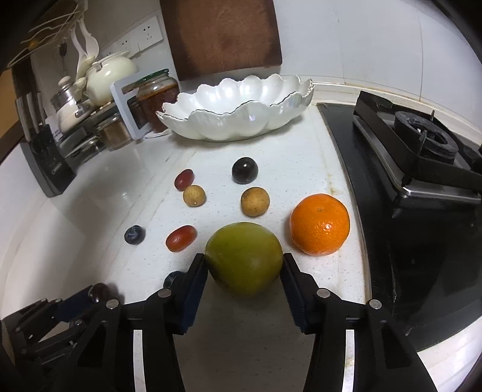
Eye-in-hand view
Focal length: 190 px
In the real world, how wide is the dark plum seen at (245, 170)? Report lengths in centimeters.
~2.8 centimeters
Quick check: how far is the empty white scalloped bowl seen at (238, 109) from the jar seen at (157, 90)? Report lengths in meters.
~0.249 meters
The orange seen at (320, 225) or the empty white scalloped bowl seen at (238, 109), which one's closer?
the orange
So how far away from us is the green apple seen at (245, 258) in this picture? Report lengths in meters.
~0.095 meters
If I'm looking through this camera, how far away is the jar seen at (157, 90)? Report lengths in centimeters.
~30.6 centimeters
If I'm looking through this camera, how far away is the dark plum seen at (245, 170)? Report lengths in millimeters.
~189 millimeters
